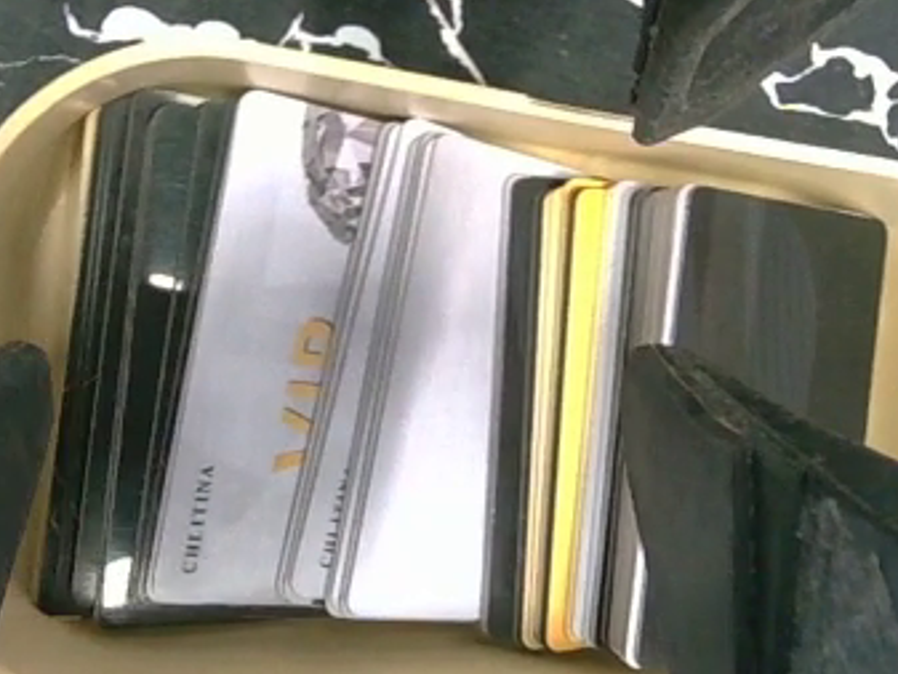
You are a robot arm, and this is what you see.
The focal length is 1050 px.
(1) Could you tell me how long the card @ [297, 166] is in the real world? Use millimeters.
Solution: Taking its longest dimension, the card @ [297, 166] measures about 85mm.
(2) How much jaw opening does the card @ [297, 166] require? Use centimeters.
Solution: The breadth of the card @ [297, 166] is about 2.2cm.
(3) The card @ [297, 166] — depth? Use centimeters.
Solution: Relative to the camera, the card @ [297, 166] sits at a depth of 17.7cm.
